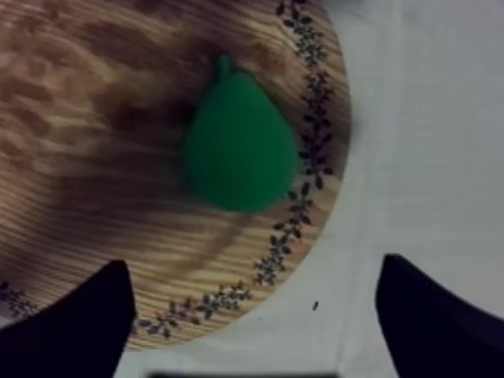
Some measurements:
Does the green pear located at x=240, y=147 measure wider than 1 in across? Yes.
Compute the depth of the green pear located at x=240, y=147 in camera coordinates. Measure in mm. About 208 mm.
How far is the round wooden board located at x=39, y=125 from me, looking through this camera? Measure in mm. About 225 mm.
